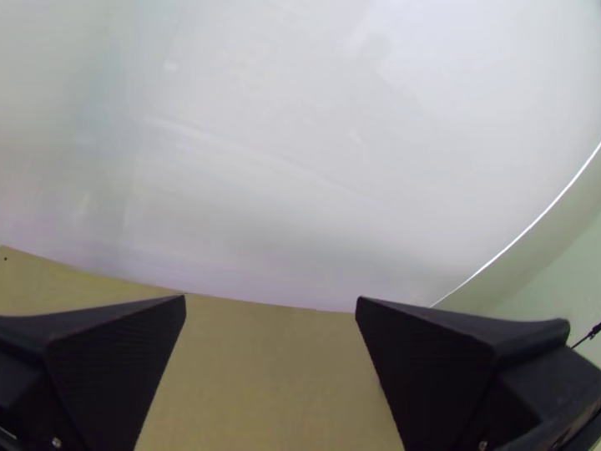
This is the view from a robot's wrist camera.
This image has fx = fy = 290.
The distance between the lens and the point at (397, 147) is 52.2 cm.
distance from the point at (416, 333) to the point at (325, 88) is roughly 41.6 cm
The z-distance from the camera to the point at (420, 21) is 34.0 cm.
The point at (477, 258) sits 97.1 cm from the camera.
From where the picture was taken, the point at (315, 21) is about 32.8 cm away.
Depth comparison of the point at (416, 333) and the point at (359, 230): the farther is the point at (359, 230).
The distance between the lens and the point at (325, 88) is 41.1 cm.
